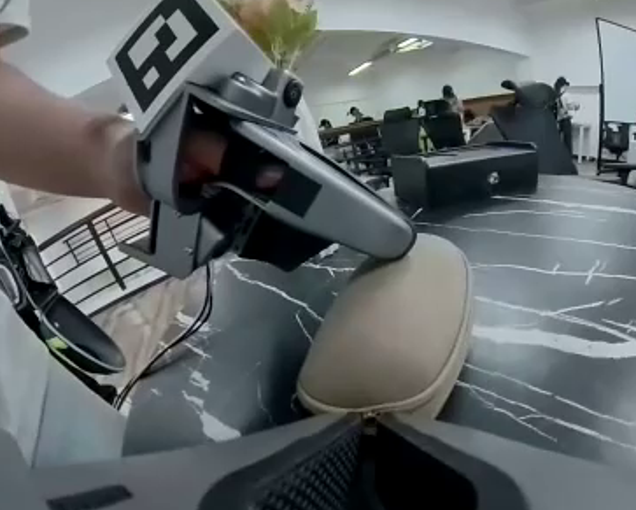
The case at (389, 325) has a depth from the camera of 4 inches.
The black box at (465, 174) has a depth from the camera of 15 inches.
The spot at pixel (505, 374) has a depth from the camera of 5 inches.
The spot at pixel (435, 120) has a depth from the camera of 99 inches.
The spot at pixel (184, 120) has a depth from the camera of 4 inches.
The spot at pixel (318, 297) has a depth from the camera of 10 inches.
